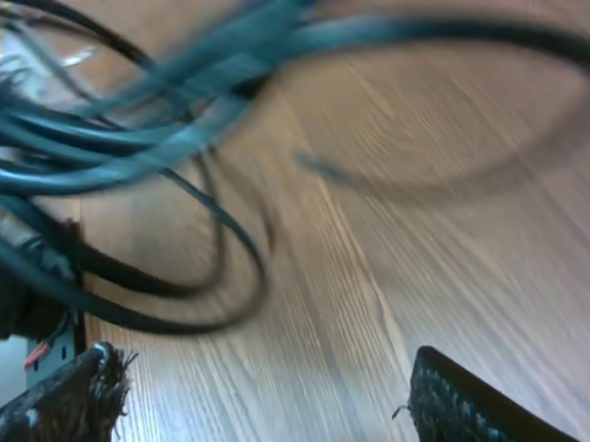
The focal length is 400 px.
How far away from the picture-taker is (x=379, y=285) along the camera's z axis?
44.6 cm

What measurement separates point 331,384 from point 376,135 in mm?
314

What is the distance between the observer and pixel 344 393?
40.6cm

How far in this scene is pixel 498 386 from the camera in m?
0.379

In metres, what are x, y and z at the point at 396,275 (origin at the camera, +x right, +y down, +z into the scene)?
(0.111, 0.060, 0.446)

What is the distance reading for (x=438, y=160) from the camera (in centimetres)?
49.6

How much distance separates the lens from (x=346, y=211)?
19.46 inches

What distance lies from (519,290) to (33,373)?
560mm

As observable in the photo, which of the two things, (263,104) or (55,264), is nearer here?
(55,264)

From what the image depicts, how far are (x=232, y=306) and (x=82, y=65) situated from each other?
62.8 cm

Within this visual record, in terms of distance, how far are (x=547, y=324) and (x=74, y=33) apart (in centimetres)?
94.8

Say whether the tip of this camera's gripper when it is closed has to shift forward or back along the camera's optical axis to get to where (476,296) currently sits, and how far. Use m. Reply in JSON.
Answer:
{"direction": "forward", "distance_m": 0.323}

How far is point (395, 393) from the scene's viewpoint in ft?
1.299

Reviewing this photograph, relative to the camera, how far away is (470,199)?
0.465 metres

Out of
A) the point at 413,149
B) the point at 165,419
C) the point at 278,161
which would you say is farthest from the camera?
the point at 278,161

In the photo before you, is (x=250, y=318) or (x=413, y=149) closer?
(x=250, y=318)

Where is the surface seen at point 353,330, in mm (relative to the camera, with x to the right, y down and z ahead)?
(62, 118, 431)

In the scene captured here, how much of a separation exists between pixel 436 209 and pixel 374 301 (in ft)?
0.428

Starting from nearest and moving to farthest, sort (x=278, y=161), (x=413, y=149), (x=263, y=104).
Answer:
(x=413, y=149) < (x=278, y=161) < (x=263, y=104)

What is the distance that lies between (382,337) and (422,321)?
0.044 meters

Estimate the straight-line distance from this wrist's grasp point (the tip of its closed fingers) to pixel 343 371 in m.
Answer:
0.348

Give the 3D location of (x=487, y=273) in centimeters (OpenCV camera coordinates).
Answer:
(19.9, 5.4, 42.5)

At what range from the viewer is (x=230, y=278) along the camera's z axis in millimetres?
493

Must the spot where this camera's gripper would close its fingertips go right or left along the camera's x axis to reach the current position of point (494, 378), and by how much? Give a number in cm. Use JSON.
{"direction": "right", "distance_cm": 19.2}

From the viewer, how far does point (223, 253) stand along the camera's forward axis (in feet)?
1.674

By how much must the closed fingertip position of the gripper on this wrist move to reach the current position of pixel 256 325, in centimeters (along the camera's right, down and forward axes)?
(-4.0, 8.7, 36.3)

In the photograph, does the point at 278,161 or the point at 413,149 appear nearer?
the point at 413,149
